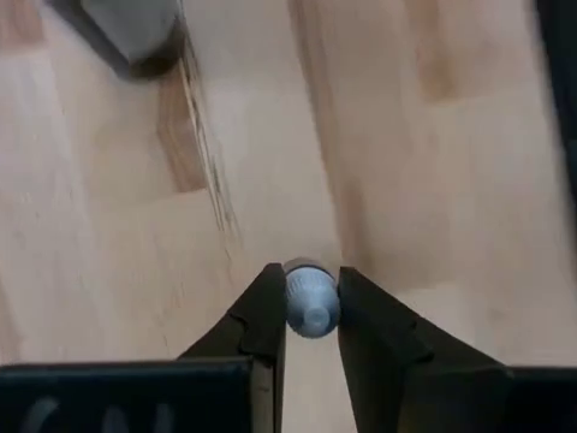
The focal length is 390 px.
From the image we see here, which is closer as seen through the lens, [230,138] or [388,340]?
[388,340]

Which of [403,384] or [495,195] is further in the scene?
[495,195]

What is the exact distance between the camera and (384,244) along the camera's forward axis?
14.7cm

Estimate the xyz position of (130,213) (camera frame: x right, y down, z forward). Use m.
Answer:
(-0.057, -0.001, 0.140)

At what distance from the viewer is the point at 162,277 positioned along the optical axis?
141mm

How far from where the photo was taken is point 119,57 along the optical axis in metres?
0.12

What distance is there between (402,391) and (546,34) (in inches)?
6.14

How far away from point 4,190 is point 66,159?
0.03 m

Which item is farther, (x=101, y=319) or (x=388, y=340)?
(x=101, y=319)

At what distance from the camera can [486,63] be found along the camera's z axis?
14.9cm

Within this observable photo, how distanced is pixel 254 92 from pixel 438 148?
0.07 meters

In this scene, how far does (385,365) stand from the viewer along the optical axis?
0.225 feet

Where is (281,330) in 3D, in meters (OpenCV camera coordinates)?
(-0.001, 0.021, 0.071)

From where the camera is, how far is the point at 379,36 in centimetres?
14.6

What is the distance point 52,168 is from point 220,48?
75 millimetres

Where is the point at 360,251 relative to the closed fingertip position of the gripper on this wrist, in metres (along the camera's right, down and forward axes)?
(0.018, -0.007, 0.037)

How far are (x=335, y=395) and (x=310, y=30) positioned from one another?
137mm

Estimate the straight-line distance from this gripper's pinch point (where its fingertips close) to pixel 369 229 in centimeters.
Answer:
4.6

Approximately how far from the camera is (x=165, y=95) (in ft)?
0.46

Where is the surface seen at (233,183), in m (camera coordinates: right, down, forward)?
(-0.020, -0.012, 0.143)

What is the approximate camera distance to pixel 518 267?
151mm

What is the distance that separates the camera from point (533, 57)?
15.1 centimetres

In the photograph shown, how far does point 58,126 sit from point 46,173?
1.7 centimetres

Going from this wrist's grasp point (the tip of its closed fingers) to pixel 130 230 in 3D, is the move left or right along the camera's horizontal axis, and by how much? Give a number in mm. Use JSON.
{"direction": "left", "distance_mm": 67}

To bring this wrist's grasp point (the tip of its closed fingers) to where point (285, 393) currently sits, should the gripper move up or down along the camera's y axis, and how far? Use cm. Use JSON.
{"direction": "down", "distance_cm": 4.6}
